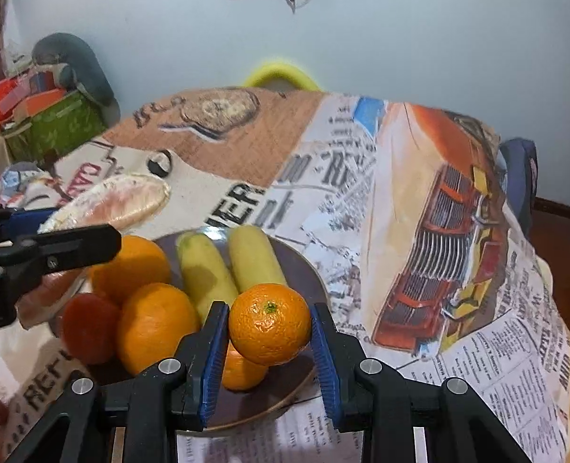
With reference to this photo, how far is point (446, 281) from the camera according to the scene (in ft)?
0.754

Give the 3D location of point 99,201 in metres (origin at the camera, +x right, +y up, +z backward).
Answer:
(-0.097, 0.017, -0.132)

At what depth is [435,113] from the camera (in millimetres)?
397

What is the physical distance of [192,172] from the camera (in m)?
0.362

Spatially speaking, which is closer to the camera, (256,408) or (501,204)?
(256,408)

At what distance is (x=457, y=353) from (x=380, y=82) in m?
1.119

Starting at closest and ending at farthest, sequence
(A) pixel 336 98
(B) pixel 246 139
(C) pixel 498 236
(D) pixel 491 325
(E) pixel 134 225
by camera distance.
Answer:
(E) pixel 134 225
(D) pixel 491 325
(C) pixel 498 236
(B) pixel 246 139
(A) pixel 336 98

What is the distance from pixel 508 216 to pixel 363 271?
23.6 centimetres

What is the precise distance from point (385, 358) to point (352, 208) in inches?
6.30

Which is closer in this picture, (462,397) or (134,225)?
(462,397)

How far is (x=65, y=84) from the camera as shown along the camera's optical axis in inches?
39.70

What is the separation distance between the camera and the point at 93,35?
991mm

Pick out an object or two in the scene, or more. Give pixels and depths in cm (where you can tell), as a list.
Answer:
- printed tablecloth (512,377)
- orange (271,323): 10.1 cm

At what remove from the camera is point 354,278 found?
0.237 m

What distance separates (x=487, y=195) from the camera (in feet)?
1.002

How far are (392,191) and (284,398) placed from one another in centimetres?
23.5

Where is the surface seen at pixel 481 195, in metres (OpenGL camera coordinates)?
(0.244, 0.046, -0.303)

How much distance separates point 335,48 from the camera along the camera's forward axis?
0.968 meters
